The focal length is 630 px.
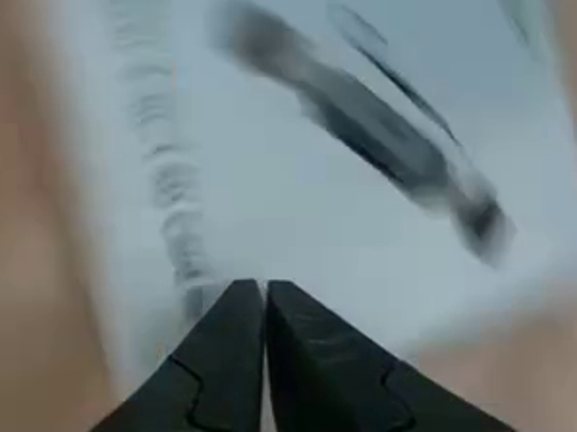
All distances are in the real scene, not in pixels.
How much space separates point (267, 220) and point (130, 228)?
0.095 ft

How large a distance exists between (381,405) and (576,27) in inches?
6.10

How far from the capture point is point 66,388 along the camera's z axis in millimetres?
105

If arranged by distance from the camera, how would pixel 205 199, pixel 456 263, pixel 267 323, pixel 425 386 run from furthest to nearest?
1. pixel 456 263
2. pixel 205 199
3. pixel 267 323
4. pixel 425 386

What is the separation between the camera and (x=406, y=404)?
0.216ft

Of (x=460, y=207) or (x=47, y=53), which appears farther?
(x=460, y=207)

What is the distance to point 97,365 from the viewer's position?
10.8 centimetres

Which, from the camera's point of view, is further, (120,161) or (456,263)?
(456,263)

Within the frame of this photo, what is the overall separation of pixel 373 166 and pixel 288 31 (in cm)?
3.6

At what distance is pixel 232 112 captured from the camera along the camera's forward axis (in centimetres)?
12.4

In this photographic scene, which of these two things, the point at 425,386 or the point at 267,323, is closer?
the point at 425,386

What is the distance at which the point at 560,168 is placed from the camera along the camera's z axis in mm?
177

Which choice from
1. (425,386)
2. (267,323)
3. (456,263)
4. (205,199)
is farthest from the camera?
(456,263)

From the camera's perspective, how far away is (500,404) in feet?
0.531

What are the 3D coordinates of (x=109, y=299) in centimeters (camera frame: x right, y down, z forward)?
(-3.2, 1.5, 11.0)

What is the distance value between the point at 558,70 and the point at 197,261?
0.388 feet

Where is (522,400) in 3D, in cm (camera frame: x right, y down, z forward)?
(5.8, 4.6, 16.6)

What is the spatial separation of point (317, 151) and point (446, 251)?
4.3 cm

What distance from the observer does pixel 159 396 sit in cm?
6.4

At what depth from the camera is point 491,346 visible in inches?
6.33

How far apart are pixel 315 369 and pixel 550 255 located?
4.68 inches

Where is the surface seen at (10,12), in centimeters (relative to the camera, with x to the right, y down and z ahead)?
(-4.8, -3.5, 10.1)

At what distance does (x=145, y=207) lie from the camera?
0.373ft
